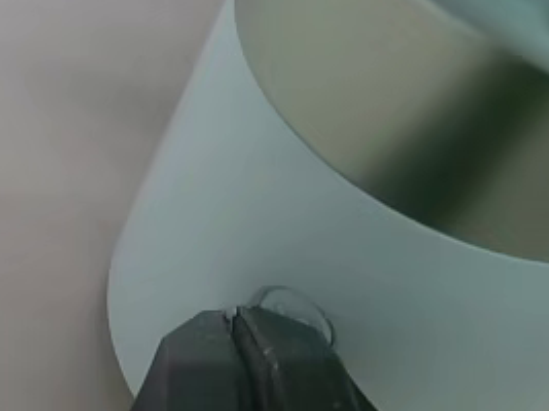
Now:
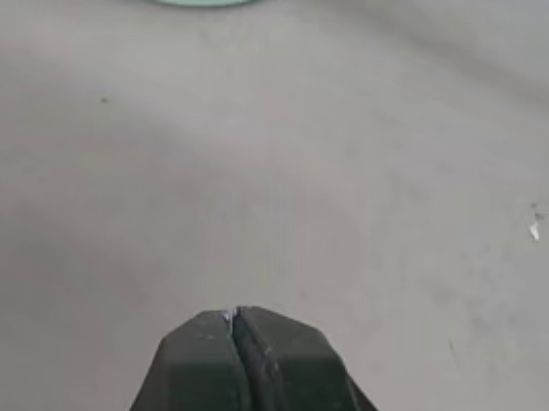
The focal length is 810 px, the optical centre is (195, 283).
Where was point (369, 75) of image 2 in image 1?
hidden
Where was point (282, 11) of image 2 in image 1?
hidden
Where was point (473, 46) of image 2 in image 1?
hidden
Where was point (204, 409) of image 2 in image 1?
on the gripper
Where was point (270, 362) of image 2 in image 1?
on the gripper
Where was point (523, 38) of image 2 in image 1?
out of view
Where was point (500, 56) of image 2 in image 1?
out of view
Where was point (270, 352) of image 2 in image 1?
on the gripper
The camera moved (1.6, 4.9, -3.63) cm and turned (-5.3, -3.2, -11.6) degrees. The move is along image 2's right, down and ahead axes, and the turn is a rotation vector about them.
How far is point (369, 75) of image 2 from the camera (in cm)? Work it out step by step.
In image 1: hidden, so can't triangulate
Depth by eye: about 18.4 cm
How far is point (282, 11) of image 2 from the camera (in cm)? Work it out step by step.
In image 1: hidden, so can't triangulate
Depth by eye: about 18.9 cm
